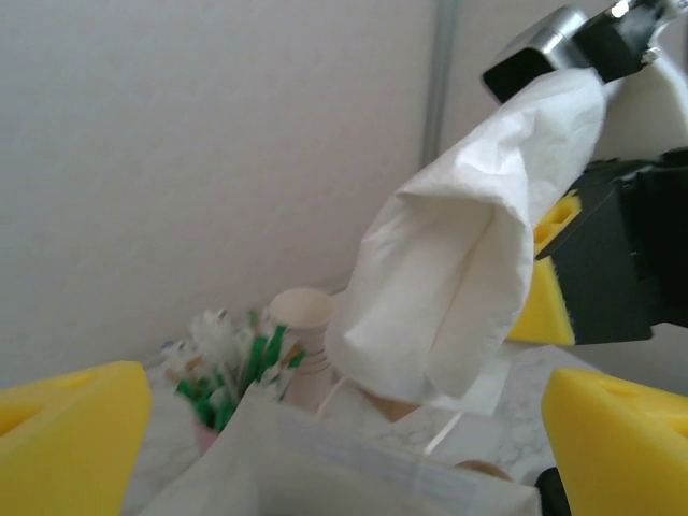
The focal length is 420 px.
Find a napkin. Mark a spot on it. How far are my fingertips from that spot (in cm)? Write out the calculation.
Where the fingertips would meet: at (346, 388), depth ≈ 9.5 cm
Napkin: at (473, 247), depth ≈ 12.8 cm
Forward = object depth − fingertip depth = 12.8 − 9.5 = 3.3 cm
Right of the fingertips ≈ 3.9 cm
Down from the fingertips ≈ -3.3 cm
Distance = √(forward² + right² + down²) = √(3.3² + 3.9² + (-3.3)²) = 6.1 cm
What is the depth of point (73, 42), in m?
0.487
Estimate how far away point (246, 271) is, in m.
0.789
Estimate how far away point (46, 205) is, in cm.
53.8
